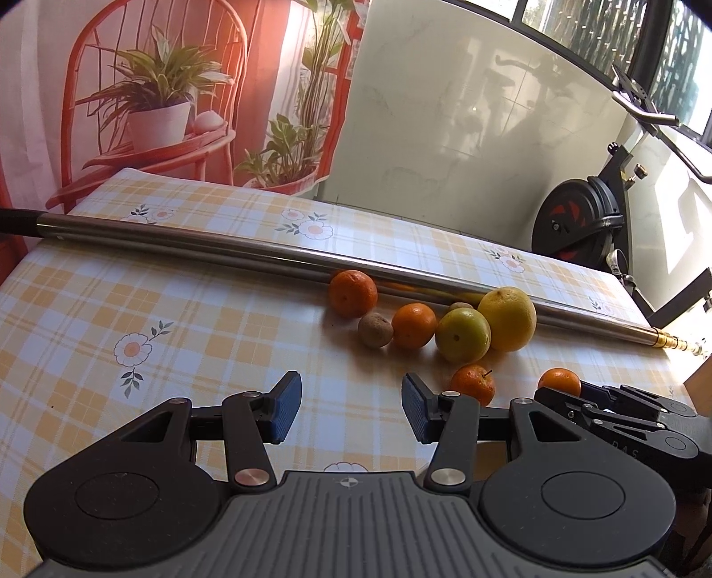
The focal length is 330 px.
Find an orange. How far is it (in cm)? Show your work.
Position in the image: (352, 290)
Endpoints: (328, 294), (377, 294)
Span in the image = 377 - 328 = 49 px
Real span ≈ 3.8 cm
Depth = focal length * real span / span in the image = 330 * 3.8 / 49 = 25.6 cm
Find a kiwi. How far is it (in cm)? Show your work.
Position in the image: (374, 328)
Endpoints: (366, 313), (383, 346)
Span in the image = sqrt((383 - 366)^2 + (346 - 313)^2) = 37 px
Real span ≈ 2.7 cm
Depth = focal length * real span / span in the image = 330 * 2.7 / 37 = 24.1 cm
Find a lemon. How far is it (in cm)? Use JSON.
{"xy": [507, 310], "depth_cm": 25.3}
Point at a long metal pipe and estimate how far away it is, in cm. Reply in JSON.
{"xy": [208, 247], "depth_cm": 27.0}
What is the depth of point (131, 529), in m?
0.040
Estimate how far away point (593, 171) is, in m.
1.201
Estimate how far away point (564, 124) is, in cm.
108.6
